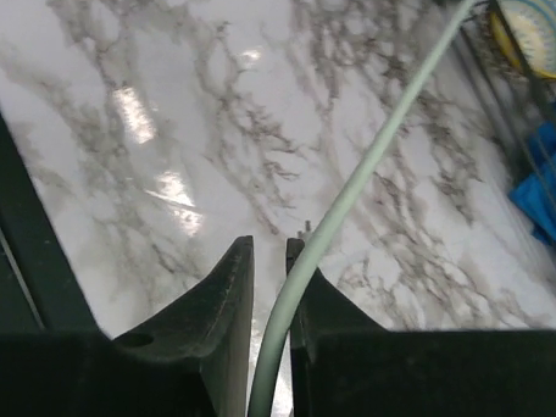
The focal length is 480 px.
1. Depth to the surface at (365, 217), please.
0.487 meters.
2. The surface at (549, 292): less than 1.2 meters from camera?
Yep.
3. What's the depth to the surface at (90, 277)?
0.404 meters.
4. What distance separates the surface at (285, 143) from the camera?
0.473 meters.
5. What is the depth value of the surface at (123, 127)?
0.429 meters.
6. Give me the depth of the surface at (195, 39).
0.461 meters.
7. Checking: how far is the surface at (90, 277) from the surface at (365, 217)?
0.262 meters.
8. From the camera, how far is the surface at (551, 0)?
0.495 meters.
